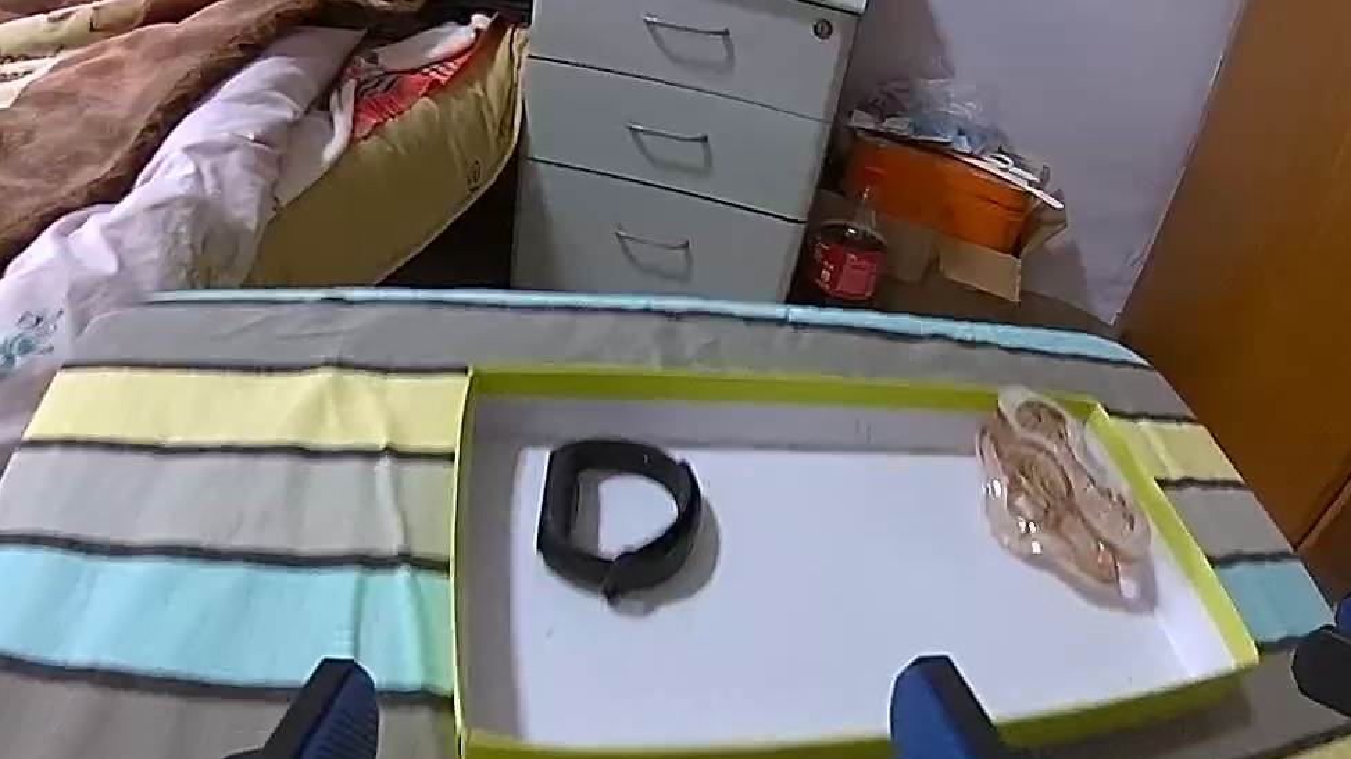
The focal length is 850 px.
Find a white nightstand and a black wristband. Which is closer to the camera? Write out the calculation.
White nightstand: at (685, 63), depth ≈ 95.1 cm
Black wristband: at (654, 564), depth ≈ 27.2 cm
Compare the depths: 27.2 < 95.1
Closer to the camera: black wristband
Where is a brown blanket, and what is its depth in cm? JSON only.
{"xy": [60, 106], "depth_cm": 67.5}
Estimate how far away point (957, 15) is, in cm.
120.7
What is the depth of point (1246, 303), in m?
0.902
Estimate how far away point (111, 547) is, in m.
0.256
